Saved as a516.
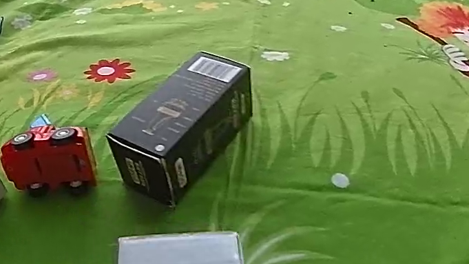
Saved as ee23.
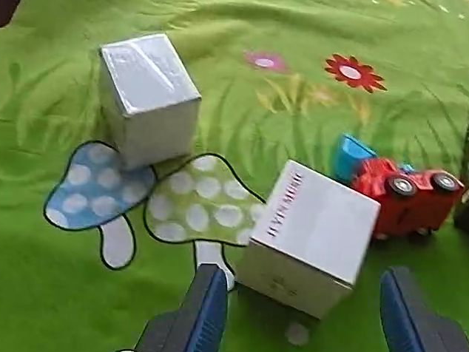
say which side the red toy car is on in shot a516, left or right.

Left

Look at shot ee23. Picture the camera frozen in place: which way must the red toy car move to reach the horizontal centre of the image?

Left

